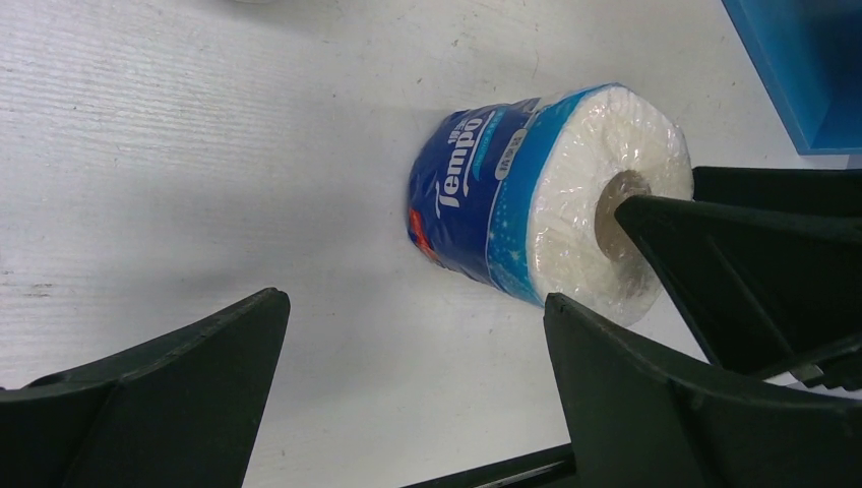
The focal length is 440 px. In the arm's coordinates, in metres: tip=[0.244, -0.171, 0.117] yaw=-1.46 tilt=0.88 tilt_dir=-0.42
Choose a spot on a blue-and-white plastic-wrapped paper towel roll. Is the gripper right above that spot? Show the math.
Blue-and-white plastic-wrapped paper towel roll: pixel (531, 165)
Where the gripper would land: (317, 253)
Error right in the picture ~ 0.056 m
Error up in the picture ~ 0.046 m
Picture right, in the arm's axes = (cos(yaw), sin(yaw)) = (cos(-1.46), sin(-1.46)) = (0.111, -0.994)
Picture up, in the arm's axes = (-sin(yaw), cos(yaw)) = (0.994, 0.111)
Move = error right * picture right + error up * picture up = 0.056 * (0.111, -0.994) + 0.046 * (0.994, 0.111) = (0.052, -0.051) m
New position = tip + move = (0.244, -0.171) + (0.052, -0.051) = (0.296, -0.222) m
Distance to move = sqrt(0.052**2 + (-0.051)**2) = 0.073 m
Lined up (within 0.02 m)? 0.073 >= 0.02, so no
